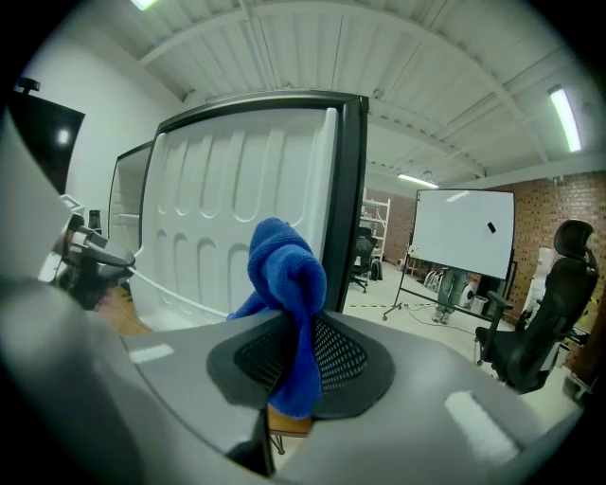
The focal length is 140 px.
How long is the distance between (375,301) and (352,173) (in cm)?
250.5

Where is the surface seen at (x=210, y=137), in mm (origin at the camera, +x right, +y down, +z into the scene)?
(-153, -164, 176)

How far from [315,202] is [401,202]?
4.271m

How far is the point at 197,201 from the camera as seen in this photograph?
18.7cm

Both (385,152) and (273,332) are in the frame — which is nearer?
(273,332)

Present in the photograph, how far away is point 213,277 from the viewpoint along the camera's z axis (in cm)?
19.6

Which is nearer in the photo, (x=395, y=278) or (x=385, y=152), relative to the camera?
(x=385, y=152)

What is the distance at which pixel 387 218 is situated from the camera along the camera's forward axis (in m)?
3.342

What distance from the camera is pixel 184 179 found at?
186 mm

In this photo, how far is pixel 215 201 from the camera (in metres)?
0.185

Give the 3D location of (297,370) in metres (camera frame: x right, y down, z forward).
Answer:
(-0.006, 0.105, 0.090)

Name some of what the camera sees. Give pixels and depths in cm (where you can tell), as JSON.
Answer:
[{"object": "swung-out door", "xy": [219, 208], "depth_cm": 18.5}, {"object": "bunched blue cloth", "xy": [290, 276], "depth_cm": 9.4}, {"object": "whiteboard", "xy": [463, 233]}]

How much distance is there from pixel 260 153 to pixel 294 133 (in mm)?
54

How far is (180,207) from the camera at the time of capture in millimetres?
190

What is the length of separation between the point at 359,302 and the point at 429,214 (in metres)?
1.623

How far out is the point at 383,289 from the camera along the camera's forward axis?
2581mm

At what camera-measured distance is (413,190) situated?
3.338 metres

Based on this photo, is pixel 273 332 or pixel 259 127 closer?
pixel 273 332
